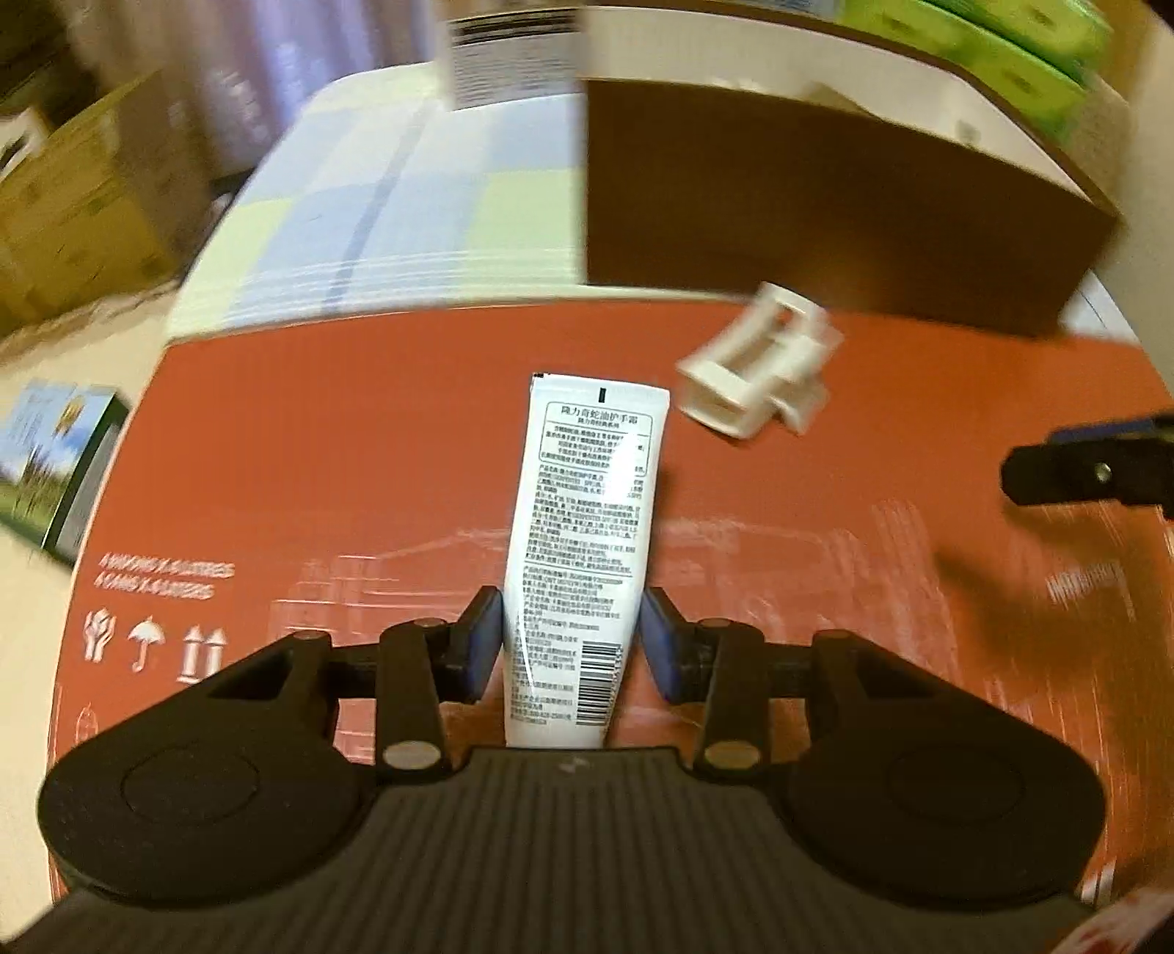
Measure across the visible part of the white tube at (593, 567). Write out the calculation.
Actual span ~ 4.1 cm
Edge pixels: (507, 555), (644, 574)
Apparent span = sqrt((644 - 507)**2 + (574 - 555)**2) = 138 px
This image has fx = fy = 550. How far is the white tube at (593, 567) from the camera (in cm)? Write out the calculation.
Distance = focal length * actual span / apparent span = 550 * 4.1 / 138 = 16.3 cm
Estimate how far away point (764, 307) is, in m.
0.25
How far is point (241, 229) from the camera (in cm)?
33.2
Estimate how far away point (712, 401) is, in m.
0.23
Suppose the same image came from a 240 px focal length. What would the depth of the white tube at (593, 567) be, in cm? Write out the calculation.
Distance = focal length * actual span / apparent span = 240 * 4.1 / 138 = 7.1 cm
